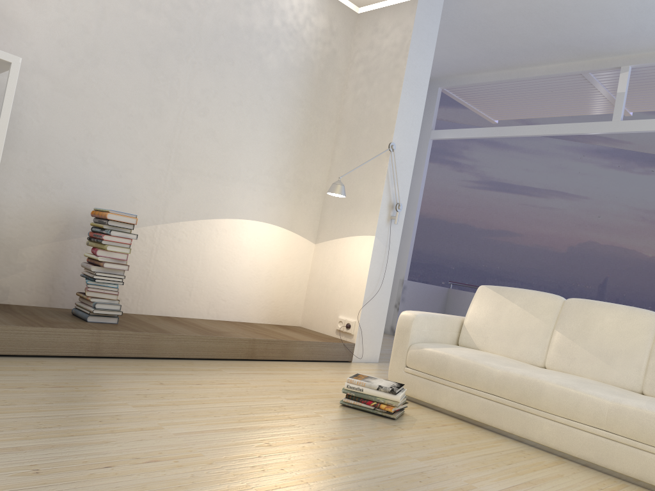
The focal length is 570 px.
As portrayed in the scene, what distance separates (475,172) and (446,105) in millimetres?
1594

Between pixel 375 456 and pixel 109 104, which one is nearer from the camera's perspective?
pixel 375 456

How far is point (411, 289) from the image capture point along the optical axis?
787cm

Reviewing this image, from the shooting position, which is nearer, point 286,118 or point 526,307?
point 526,307

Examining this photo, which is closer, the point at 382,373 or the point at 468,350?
the point at 468,350

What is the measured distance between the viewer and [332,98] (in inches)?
208

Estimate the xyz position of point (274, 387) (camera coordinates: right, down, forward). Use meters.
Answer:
(-0.31, 0.84, 3.34)

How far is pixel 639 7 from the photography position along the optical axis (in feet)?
16.8

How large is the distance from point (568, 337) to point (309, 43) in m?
3.24

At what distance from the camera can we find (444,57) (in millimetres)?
7064

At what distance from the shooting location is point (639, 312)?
11.2ft

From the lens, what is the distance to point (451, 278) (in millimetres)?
11009

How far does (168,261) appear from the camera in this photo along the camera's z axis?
4.28m

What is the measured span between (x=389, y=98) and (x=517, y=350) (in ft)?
7.92

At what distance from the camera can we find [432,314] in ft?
12.8

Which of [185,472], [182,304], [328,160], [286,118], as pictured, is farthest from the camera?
[328,160]

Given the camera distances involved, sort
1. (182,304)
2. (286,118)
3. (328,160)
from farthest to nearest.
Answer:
1. (328,160)
2. (286,118)
3. (182,304)

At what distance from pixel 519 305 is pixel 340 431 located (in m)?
1.80

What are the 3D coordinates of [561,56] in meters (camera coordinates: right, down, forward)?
(2.65, -2.14, 6.42)

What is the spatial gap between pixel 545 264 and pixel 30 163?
9.54 metres

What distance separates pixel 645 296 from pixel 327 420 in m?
9.87

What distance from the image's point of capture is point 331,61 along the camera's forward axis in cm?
522

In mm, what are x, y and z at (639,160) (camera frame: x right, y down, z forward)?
(5961, -1617, 10822)
